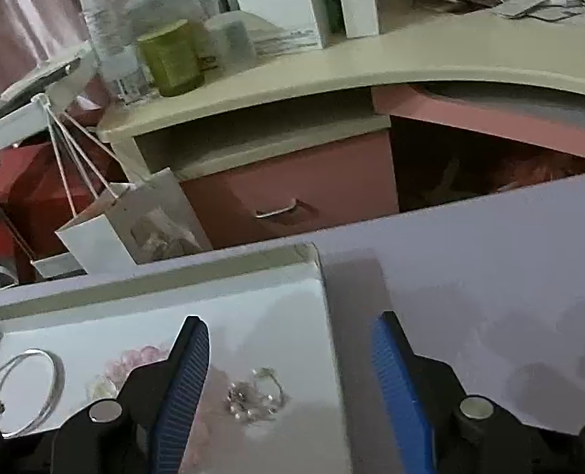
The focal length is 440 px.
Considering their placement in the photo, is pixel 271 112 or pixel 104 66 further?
pixel 271 112

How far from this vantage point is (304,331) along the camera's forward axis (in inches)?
9.41

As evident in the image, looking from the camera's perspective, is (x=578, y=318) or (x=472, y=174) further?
(x=472, y=174)

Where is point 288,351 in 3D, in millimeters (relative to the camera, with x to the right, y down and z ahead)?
(-2, 62, 232)

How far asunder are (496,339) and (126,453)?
0.19 m

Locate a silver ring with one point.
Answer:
[253,397]

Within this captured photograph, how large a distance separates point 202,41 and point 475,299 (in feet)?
1.70

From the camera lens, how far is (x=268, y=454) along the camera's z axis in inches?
7.56

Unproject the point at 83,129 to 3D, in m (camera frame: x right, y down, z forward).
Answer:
(-0.277, -0.141, 0.527)

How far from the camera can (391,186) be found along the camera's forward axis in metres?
0.68

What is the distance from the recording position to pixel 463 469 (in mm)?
67

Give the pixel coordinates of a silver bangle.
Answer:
(24,390)

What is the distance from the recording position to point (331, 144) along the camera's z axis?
614 millimetres

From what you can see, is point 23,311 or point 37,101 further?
point 37,101

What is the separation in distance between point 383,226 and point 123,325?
183 millimetres

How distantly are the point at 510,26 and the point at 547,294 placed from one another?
473 millimetres

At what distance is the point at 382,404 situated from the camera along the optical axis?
0.651 ft

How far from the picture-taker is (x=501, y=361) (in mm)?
195

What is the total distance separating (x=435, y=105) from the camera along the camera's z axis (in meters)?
0.52
